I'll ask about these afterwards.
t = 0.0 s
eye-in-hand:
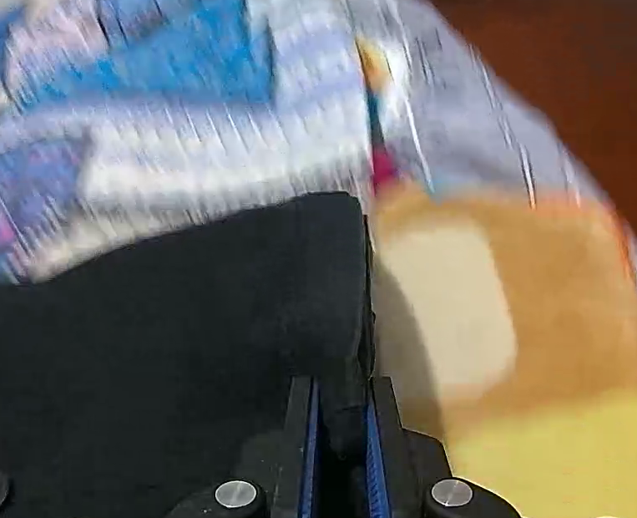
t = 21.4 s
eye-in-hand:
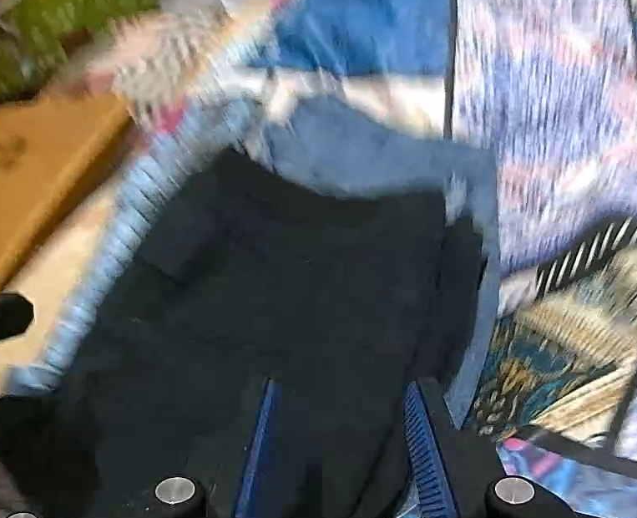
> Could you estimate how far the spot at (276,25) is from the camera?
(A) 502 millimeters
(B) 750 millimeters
(A)
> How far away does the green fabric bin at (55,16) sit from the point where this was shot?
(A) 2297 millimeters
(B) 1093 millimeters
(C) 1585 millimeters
(B)
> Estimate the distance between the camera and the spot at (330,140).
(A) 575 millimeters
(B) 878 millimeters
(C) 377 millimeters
(C)
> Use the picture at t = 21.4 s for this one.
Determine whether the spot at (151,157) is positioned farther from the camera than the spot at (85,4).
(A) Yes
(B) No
(B)
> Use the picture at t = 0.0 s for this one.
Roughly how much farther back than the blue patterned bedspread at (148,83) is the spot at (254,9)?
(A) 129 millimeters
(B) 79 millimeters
(B)
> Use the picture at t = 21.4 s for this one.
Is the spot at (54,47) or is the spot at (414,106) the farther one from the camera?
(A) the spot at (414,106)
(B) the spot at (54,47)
(B)
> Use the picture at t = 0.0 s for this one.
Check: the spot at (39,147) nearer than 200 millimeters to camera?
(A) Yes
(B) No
(B)
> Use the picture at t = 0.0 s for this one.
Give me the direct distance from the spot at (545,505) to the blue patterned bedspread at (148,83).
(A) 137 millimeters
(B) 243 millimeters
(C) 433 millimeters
(C)
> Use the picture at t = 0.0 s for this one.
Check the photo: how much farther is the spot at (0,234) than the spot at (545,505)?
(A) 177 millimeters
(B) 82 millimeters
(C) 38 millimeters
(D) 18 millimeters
(A)
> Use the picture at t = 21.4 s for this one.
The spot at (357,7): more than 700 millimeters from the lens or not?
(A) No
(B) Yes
(A)
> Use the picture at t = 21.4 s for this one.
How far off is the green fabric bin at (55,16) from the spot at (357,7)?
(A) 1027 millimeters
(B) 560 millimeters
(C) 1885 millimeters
(A)
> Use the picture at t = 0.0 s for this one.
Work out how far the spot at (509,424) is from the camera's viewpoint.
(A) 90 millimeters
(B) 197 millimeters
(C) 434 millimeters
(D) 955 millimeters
(B)
